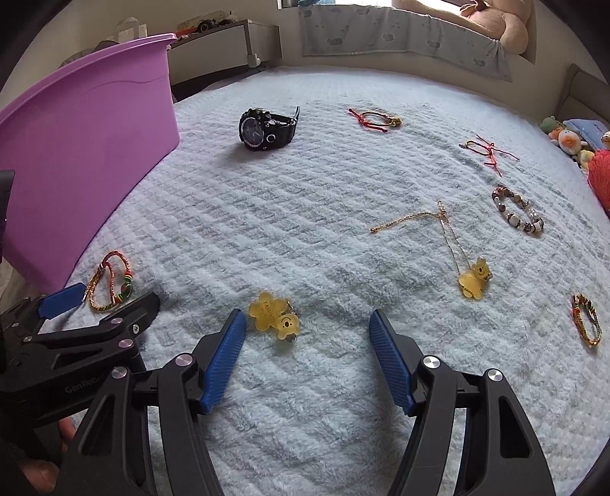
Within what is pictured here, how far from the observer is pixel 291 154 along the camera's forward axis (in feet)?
0.772

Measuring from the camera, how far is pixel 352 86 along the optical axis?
1.600ft

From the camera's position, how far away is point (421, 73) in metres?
0.790

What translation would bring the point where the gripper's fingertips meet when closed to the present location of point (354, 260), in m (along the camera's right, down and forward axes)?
(0.028, -0.036, 0.011)

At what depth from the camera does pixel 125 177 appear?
20.5 cm

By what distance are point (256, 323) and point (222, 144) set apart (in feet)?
0.856

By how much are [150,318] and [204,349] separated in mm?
62

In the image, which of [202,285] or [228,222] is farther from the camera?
[228,222]

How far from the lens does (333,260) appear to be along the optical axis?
0.141 meters

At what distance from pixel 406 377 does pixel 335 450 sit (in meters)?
0.048

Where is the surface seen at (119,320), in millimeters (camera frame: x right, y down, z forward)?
(-94, 30, 88)

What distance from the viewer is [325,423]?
0.085m

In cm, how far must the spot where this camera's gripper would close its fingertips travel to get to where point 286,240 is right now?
5.7

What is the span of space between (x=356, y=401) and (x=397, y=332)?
1.60 inches

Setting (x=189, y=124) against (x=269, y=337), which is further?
(x=189, y=124)

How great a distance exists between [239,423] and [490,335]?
142 mm

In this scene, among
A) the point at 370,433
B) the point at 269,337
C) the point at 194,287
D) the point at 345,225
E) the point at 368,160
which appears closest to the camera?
the point at 370,433

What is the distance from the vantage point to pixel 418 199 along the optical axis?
175 mm

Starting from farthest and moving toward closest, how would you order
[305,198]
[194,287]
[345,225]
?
[305,198]
[345,225]
[194,287]

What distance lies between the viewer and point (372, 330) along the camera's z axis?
0.355 ft

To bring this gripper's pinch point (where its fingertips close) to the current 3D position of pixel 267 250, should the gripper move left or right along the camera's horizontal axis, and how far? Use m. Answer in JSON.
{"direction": "left", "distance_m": 0.026}

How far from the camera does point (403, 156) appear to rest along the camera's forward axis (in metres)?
0.226

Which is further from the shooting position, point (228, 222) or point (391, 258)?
point (228, 222)

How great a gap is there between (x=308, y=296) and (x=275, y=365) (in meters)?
0.041

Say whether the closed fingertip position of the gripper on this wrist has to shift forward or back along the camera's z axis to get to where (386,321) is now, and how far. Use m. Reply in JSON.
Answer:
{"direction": "back", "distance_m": 0.027}

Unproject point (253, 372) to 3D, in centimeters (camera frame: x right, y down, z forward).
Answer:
(-2.5, 5.4, 10.2)

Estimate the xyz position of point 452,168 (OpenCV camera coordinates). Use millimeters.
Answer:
(162, -101, 209)
